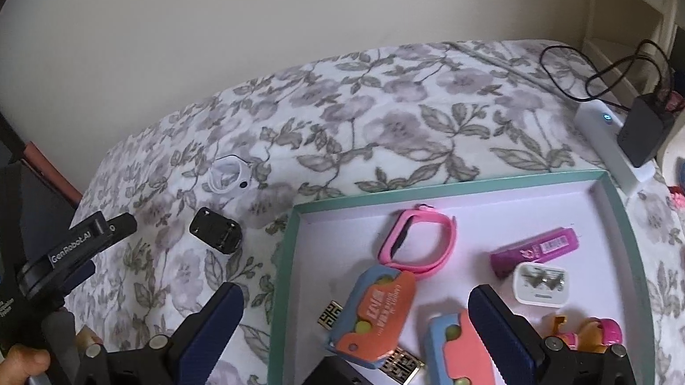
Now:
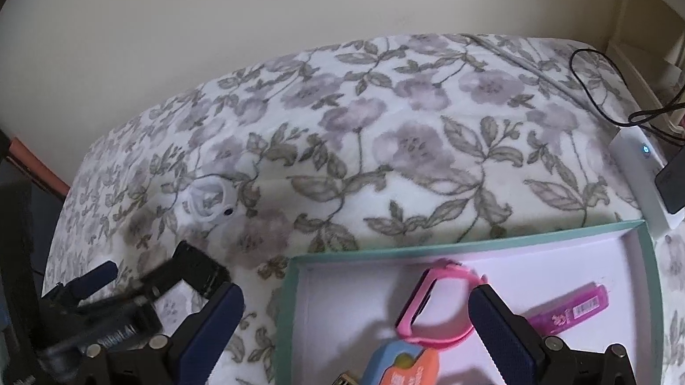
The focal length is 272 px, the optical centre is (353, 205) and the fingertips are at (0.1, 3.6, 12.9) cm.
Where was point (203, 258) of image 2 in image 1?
[219, 219]
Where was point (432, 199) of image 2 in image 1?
[410, 165]
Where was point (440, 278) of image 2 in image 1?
[416, 219]
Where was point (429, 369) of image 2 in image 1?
[406, 288]
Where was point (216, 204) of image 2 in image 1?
[233, 181]
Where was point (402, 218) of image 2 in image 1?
[386, 180]
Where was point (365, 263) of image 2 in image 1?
[352, 209]
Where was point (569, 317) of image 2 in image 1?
[538, 252]
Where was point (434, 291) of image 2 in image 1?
[412, 229]
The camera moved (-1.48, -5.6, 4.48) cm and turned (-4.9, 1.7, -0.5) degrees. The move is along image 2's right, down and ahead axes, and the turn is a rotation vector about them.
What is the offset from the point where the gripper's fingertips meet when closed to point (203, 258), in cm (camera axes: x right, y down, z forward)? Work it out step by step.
In image 1: (219, 219)
Lens distortion: too large to triangulate
Depth ≈ 21.0 cm
Right of the camera ≈ -13.3 cm
Down from the camera ≈ 4.6 cm
Offset = (right, down, depth) - fingertips = (-13.3, 4.6, 21.0) - (0.1, 3.6, 12.9) = (-13.4, 1.0, 8.1) cm
Would the fingertips close on that exact spot? no
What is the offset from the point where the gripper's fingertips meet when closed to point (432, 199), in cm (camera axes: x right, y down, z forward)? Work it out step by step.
In image 1: (410, 165)
Lens distortion: small
Without the rotation = (410, 165) rotated by (4.9, -1.7, 0.5) degrees = (403, 142)
Shift in y = 142 - 199 = -57 px
Pixels from centre = 142 - 205 = -63 px
Depth = (focal length * move down - pixels from centre * move ahead) / shift = (272 * (-5.6) - (-63) * 4.48) / (-57) = (-1523.2 - (-282.24)) / (-57) = -1240.96 / (-57) = 21.8 cm
Right of the camera ≈ 6.5 cm
Down from the camera ≈ -0.5 cm
Offset = (right, down, depth) - fingertips = (6.5, -0.5, 21.8) - (0.1, 3.6, 12.9) = (6.4, -4.1, 8.9) cm
Would the fingertips close on that exact spot? no
